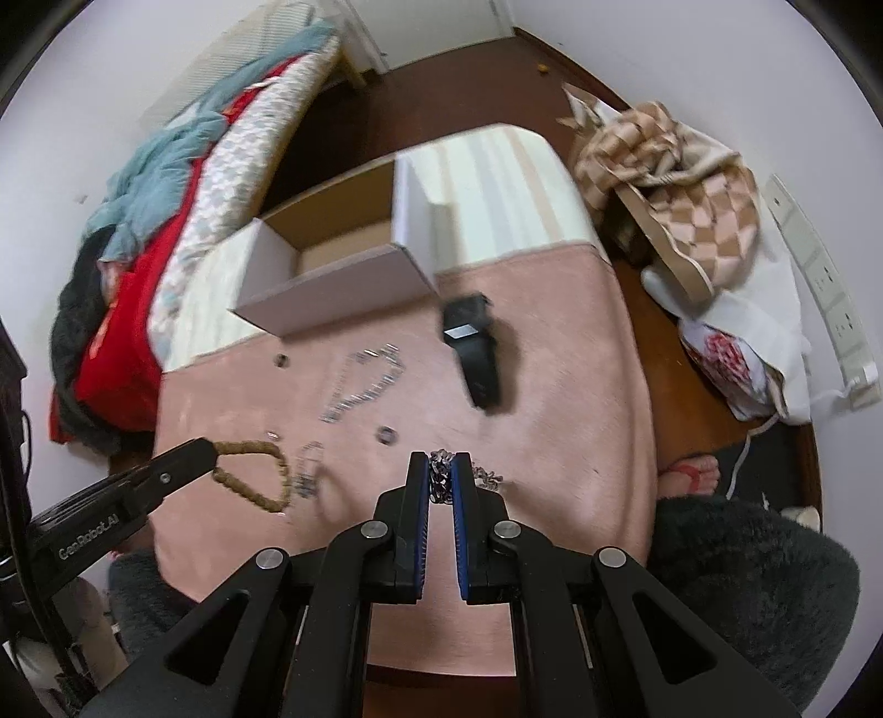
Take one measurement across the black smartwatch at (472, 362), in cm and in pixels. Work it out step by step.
Real size ≈ 7.2 cm
Endpoints: (462, 296), (479, 407)
Size in pixels = √((479 − 462)² + (407 − 296)²) = 112 px
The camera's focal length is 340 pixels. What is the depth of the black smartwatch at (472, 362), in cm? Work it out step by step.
Distance from the camera = focal length × real size ÷ size in pixels = 340 × 7.2 ÷ 112 = 21.9 cm
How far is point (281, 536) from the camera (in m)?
0.255
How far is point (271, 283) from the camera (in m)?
0.317
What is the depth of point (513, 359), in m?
0.238
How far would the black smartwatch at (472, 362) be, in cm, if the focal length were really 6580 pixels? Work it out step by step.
Distance from the camera = focal length × real size ÷ size in pixels = 6580 × 7.2 ÷ 112 = 423.0 cm
